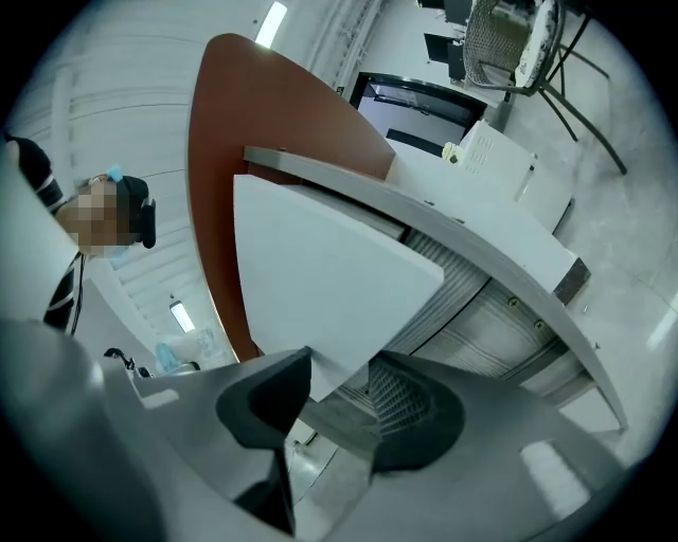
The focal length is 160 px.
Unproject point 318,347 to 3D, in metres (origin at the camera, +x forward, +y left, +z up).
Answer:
(0.107, 0.014, -0.055)

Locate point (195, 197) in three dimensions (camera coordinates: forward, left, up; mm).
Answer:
(90, 106, 54)

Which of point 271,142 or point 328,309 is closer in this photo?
point 328,309

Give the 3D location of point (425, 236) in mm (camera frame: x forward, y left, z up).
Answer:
(74, -44, 17)

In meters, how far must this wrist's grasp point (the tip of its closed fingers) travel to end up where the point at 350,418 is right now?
0.739

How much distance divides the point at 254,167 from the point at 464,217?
45.9 cm

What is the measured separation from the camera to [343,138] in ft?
0.610

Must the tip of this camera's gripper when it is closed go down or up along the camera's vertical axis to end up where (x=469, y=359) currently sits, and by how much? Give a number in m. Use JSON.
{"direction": "down", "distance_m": 0.022}

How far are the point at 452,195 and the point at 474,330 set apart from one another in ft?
1.281

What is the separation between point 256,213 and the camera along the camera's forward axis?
8.9 cm

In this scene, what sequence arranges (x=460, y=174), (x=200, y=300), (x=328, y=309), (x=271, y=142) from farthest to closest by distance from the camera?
(x=200, y=300) > (x=460, y=174) > (x=271, y=142) > (x=328, y=309)

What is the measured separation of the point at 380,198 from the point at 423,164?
0.417 meters

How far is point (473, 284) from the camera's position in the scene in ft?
0.232

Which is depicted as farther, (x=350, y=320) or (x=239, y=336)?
(x=239, y=336)

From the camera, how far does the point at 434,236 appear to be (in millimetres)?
67

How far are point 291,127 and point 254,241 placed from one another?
0.394ft

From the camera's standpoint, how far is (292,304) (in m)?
0.102

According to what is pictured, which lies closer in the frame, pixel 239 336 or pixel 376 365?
pixel 376 365

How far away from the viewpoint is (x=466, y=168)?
448 mm

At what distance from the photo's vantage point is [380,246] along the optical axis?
0.057 metres

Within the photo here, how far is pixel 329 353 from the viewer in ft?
0.342

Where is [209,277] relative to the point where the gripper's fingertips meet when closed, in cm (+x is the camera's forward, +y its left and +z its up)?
(2.5, 11.8, 4.5)

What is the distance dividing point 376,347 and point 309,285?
4.9cm

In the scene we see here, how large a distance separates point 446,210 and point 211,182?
18.52 inches

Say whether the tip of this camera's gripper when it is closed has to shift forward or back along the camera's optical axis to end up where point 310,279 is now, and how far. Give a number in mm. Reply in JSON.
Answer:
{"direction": "back", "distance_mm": 21}

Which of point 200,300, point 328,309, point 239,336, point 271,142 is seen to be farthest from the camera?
point 200,300

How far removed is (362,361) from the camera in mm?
89
